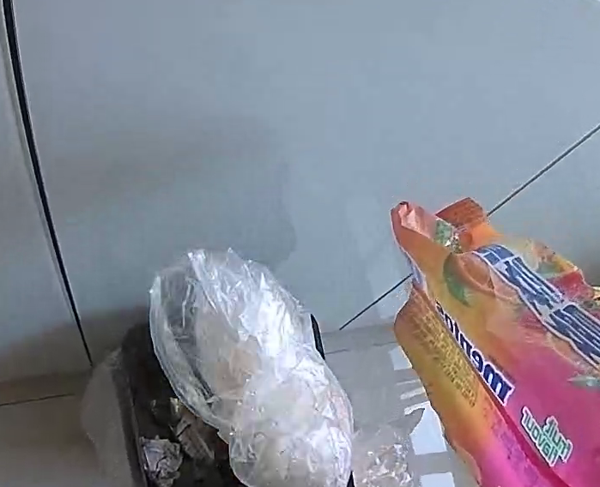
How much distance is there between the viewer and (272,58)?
0.228 meters

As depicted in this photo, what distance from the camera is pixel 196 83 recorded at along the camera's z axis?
0.232 m

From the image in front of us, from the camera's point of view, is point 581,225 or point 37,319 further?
point 581,225

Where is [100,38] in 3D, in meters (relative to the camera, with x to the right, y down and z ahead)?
(-0.077, -0.084, 0.189)

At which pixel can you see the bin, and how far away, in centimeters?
[160, 446], 57.4 centimeters

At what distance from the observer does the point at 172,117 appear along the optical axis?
25.0cm

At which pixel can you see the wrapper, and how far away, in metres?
[539,376], 0.150 metres

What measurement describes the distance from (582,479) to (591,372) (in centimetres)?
3.3

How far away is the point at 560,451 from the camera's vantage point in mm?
134

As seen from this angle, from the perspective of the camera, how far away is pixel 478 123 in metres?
0.318

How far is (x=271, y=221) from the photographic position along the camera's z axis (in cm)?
39.4

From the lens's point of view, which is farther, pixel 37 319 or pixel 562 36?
pixel 37 319

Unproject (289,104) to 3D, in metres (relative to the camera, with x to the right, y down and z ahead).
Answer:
(-0.005, -0.072, 0.264)

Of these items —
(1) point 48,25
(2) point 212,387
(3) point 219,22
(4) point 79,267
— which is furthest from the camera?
(4) point 79,267

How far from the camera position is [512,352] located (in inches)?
6.35

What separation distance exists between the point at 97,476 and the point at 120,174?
565 mm

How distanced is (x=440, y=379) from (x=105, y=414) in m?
0.464

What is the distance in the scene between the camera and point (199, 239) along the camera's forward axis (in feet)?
1.276

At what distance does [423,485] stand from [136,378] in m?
0.544
